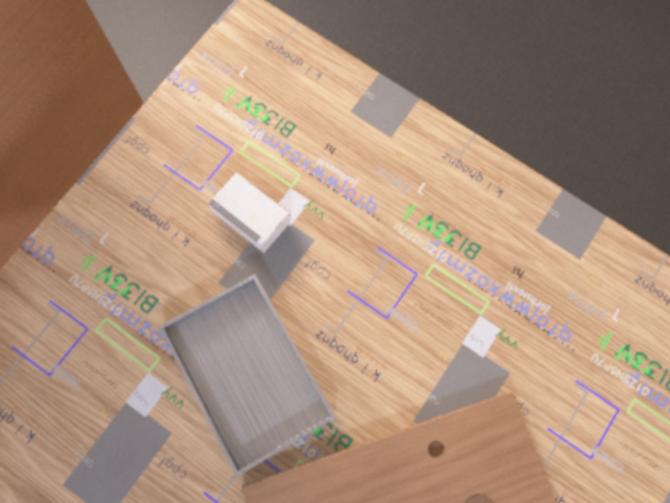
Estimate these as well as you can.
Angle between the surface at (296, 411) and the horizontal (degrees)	0
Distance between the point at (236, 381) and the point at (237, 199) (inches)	5
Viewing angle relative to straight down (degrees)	17
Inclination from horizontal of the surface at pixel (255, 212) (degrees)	0
